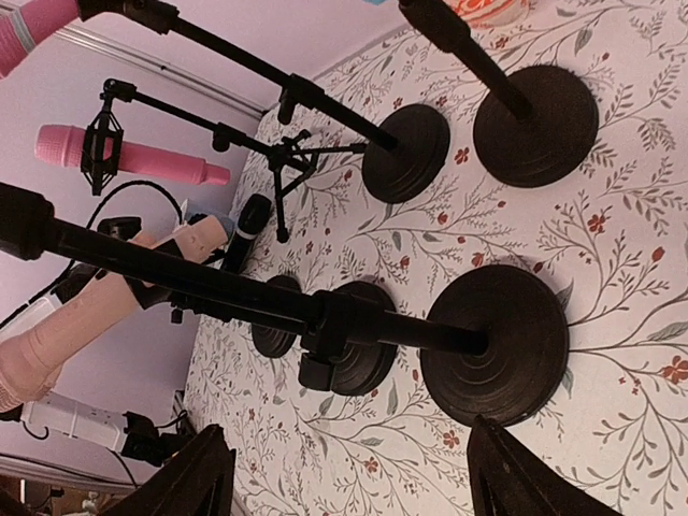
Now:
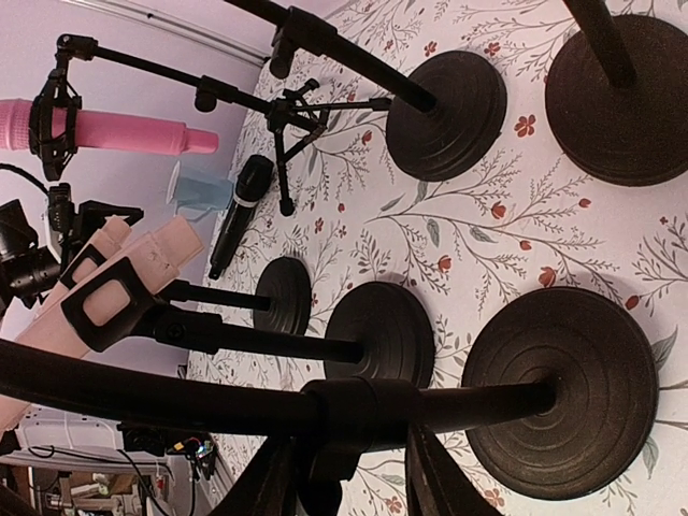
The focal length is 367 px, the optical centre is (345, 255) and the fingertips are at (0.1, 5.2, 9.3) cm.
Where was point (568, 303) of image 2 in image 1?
[492, 275]
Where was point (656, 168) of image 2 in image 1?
[550, 172]
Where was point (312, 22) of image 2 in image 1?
[306, 84]
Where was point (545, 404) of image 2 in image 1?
[481, 349]
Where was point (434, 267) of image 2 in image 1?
[397, 265]
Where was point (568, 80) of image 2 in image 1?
[487, 118]
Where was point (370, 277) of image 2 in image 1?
[349, 281]
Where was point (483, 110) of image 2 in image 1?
[431, 146]
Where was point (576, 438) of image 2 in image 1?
[506, 369]
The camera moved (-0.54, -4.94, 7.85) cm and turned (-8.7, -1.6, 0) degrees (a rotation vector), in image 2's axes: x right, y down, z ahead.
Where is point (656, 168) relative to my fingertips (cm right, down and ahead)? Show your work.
Match in image 1: (550, 172)
Lens distortion: too large to triangulate
Depth ≈ 13.4 cm
Right of the camera ≈ 15.6 cm
Down from the camera ≈ -4.4 cm
From the fingertips = (right, down, depth) - fingertips = (15.6, -4.4, 13.4) - (0.1, 5.2, 9.3) = (15.5, -9.6, 4.1) cm
Between the fingers? no
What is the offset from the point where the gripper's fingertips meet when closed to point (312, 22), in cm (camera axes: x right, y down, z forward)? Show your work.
Match in image 1: (306, 84)
Lens distortion: too large to triangulate
Depth ≈ 18.0 cm
Right of the camera ≈ -1.9 cm
Down from the camera ≈ -13.4 cm
From the fingertips = (right, down, depth) - fingertips = (-1.9, -13.4, 18.0) - (0.1, 5.2, 9.3) = (-2.0, -18.6, 8.7) cm
Between the fingers? no
